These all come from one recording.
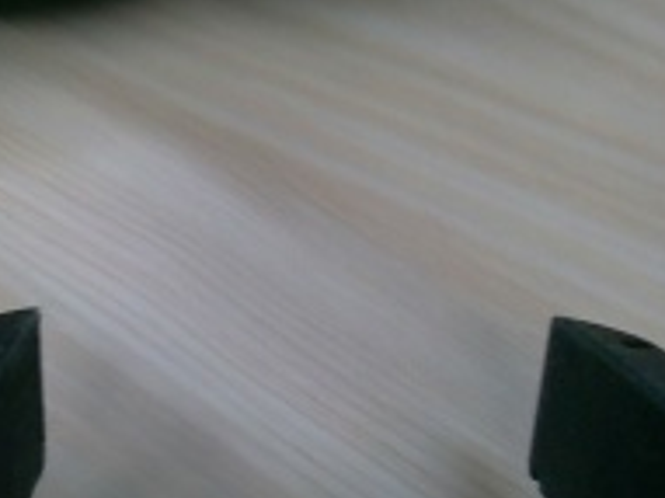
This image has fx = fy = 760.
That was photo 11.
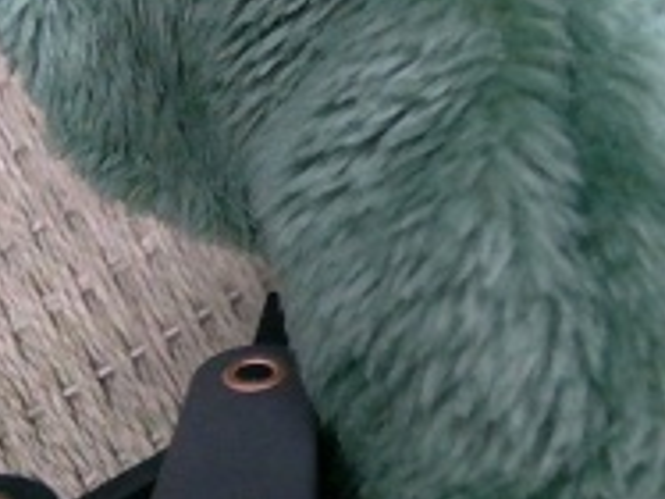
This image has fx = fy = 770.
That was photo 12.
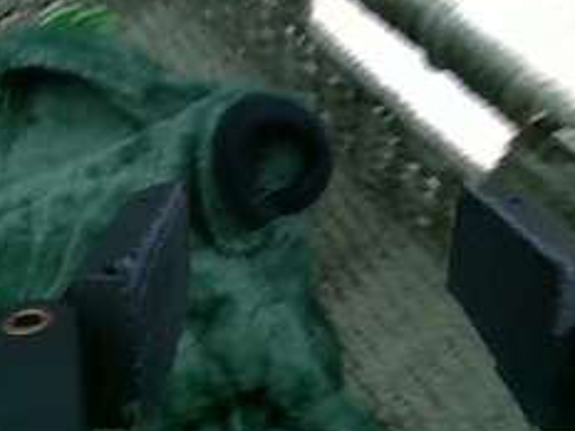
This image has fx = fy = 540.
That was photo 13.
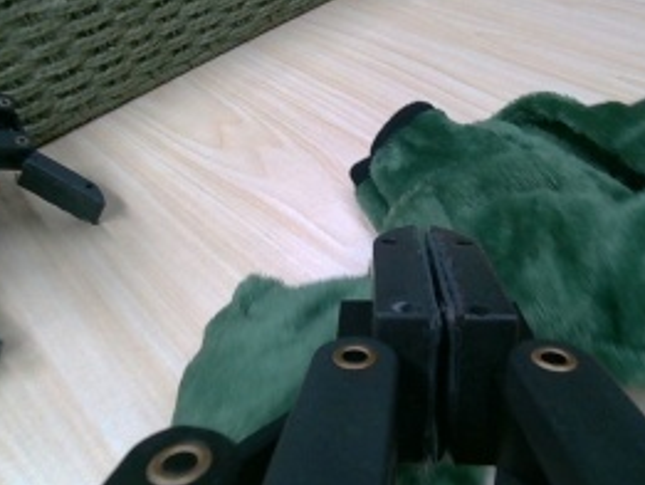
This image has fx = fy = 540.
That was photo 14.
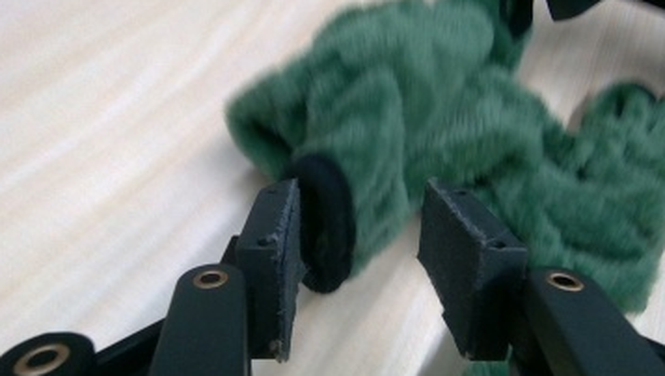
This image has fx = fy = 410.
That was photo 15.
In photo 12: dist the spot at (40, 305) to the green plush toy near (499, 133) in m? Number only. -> 0.201
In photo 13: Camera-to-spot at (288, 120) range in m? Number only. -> 0.163
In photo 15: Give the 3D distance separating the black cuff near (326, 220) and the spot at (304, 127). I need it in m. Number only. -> 0.051
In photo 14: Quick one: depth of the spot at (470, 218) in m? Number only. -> 0.202
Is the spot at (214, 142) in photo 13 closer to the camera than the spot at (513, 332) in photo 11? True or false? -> False
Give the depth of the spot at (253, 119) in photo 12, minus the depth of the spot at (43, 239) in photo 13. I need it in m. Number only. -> -0.113
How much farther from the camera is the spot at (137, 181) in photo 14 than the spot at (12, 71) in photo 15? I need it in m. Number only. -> 0.098
